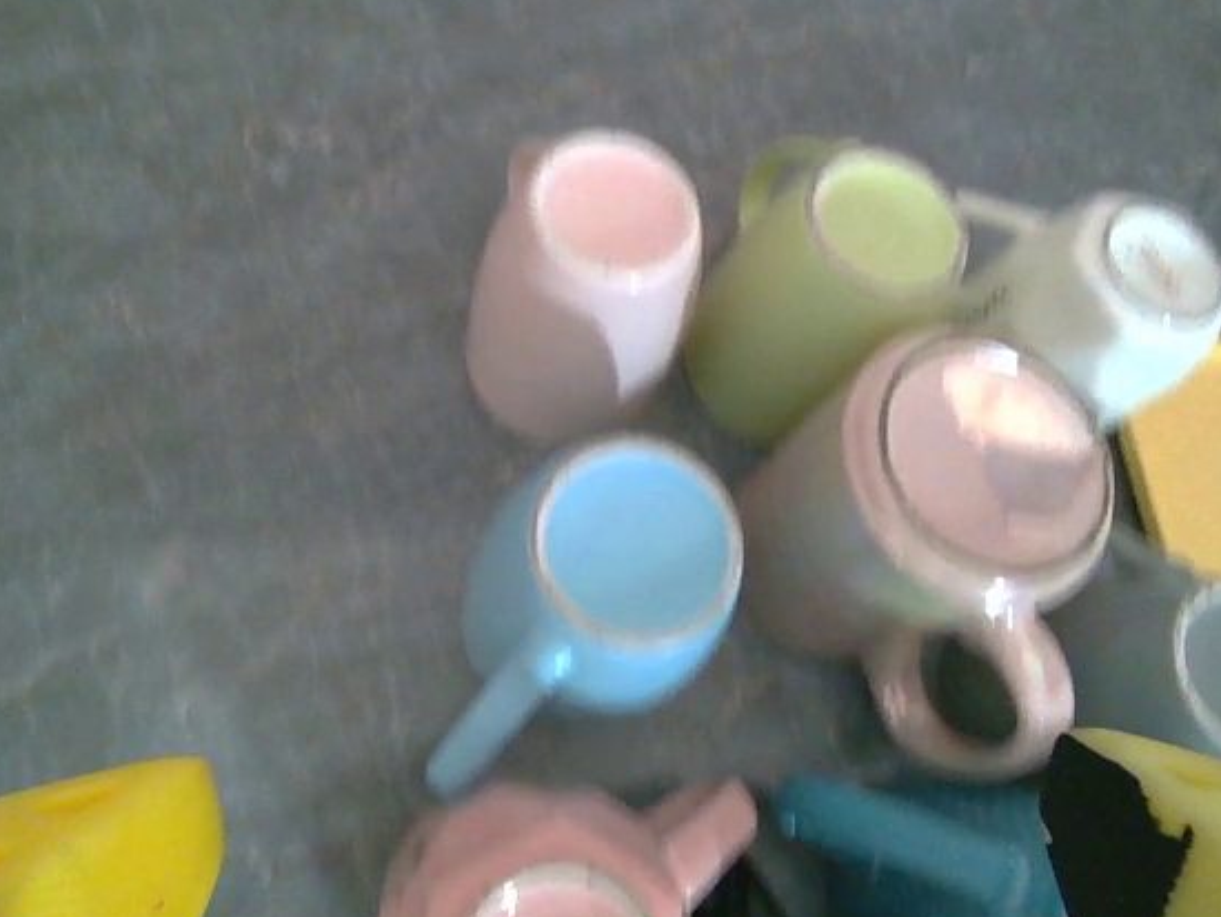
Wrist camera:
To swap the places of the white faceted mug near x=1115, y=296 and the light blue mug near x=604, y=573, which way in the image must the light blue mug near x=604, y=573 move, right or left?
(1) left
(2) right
2

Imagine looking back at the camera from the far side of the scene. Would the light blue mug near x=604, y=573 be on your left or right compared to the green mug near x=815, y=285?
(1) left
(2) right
2

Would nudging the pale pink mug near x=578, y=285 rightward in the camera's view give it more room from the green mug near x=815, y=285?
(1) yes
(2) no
2

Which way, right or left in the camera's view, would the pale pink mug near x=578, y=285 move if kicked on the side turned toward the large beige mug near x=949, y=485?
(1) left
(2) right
1

